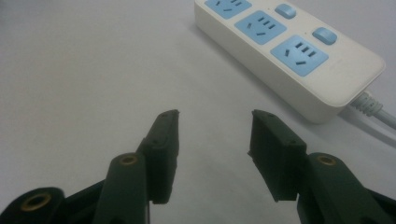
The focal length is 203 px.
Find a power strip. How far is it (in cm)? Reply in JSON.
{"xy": [299, 60], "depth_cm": 15.7}
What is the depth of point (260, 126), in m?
0.090
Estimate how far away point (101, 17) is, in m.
0.234
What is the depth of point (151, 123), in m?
0.167
